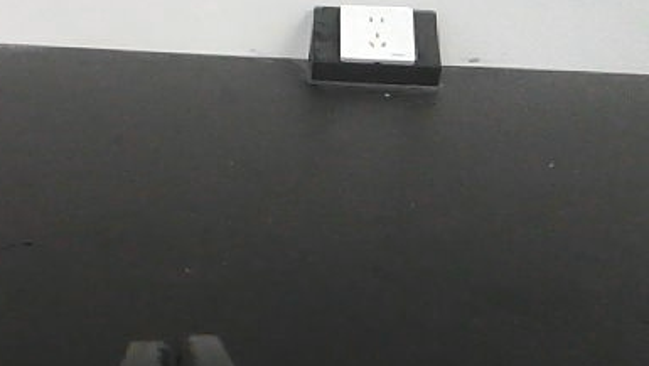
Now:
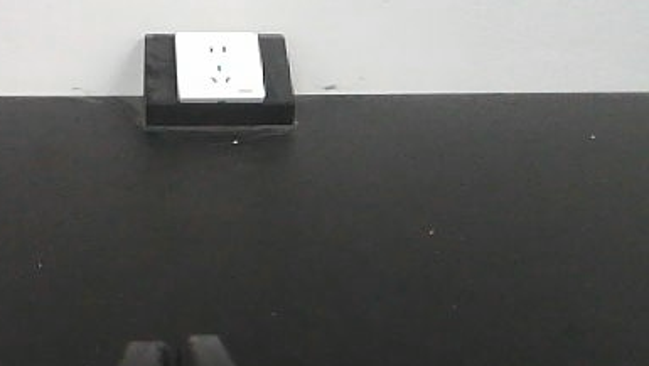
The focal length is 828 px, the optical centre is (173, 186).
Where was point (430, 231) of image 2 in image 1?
[548, 166]
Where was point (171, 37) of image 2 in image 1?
[337, 9]
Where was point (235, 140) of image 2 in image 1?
[386, 94]
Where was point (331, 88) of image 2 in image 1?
[475, 60]
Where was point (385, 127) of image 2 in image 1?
[520, 92]
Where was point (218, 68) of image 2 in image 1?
[376, 35]
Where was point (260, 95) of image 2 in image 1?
[411, 59]
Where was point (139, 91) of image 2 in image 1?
[305, 55]
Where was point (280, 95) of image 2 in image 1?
[429, 60]
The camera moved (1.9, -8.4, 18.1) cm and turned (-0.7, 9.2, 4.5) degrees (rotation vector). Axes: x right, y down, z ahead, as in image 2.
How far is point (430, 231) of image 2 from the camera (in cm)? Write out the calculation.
Same point in image 1: (548, 166)
Lens distortion: small
Without the rotation = (548, 166) rotated by (0.7, -9.2, -4.5) degrees = (395, 135)
Shift in y = 135 − 231 = -96 px
Pixels from centre = 135 − 186 = -51 px
Depth = (focal length × move down − pixels from centre × move ahead) / shift = (828 × (-8.4) − (-51) × 18.1) / (-96) = (-6955.2 − (-923.1)) / (-96) = -6032.1 / (-96) = 62.8 cm
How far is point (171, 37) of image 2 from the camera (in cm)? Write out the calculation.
Same point in image 1: (337, 9)
Lens distortion: small
Without the rotation = (337, 9) rotated by (0.7, -9.2, -4.5) degrees = (188, -5)
Shift in y = -5 − 37 = -42 px
Pixels from centre = -5 − 186 = -191 px
Depth = (focal length × move down − pixels from centre × move ahead) / shift = (828 × (-8.4) − (-191) × 18.1) / (-42) = (-6955.2 − (-3457.1)) / (-42) = -3498.1 / (-42) = 83.3 cm
